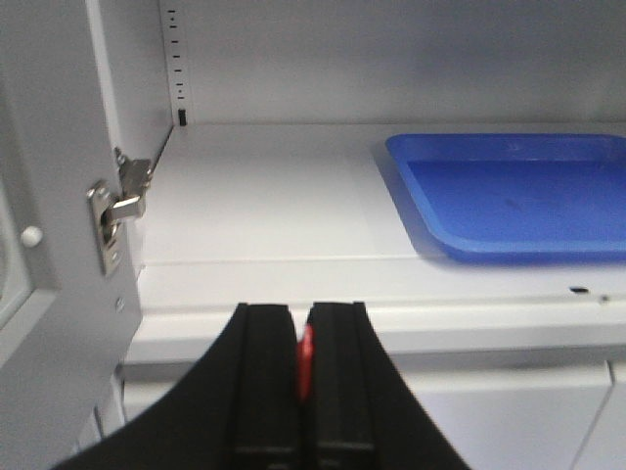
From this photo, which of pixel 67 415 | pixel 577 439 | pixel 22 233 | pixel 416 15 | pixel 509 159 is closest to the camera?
pixel 22 233

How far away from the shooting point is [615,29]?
0.707 meters

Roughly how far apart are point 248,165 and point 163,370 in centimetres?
30.0

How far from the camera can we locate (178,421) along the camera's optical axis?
7.3 centimetres

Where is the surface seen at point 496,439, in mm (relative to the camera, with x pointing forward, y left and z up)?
(431, -171, -200)

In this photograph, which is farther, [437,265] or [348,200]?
[348,200]

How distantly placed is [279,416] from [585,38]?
2.657 ft

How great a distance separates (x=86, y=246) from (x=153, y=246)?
0.168 meters

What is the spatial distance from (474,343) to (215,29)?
529 millimetres

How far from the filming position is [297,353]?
0.098m

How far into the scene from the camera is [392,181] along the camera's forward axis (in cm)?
57.4

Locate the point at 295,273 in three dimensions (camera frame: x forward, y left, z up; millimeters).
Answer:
(417, 7, -52)

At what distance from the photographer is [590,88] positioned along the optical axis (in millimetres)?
750

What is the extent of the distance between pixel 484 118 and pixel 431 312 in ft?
1.582

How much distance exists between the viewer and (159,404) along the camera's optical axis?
7.7cm

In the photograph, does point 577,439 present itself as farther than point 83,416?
Yes

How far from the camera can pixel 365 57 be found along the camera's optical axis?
0.705 metres

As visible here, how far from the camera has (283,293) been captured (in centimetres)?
39.5

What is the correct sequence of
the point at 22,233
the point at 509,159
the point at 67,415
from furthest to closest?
the point at 509,159 > the point at 67,415 > the point at 22,233

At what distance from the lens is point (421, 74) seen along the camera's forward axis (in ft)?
2.371

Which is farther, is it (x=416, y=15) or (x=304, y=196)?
(x=416, y=15)

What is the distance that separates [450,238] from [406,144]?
0.226 m

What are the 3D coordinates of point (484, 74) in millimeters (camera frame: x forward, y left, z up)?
(730, -272, 209)
